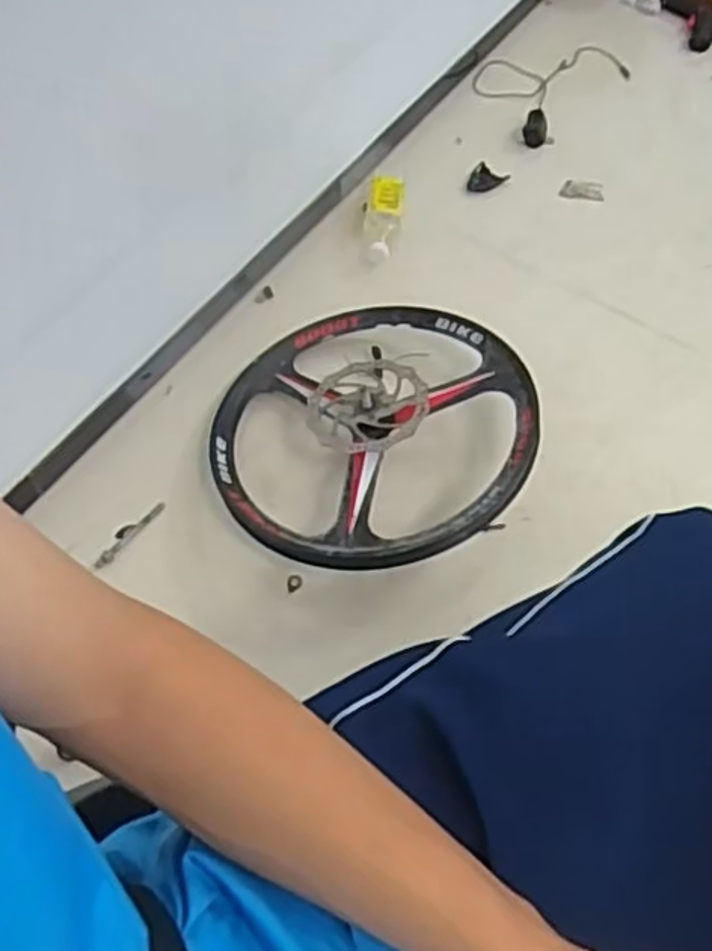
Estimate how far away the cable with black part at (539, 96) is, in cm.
165.0
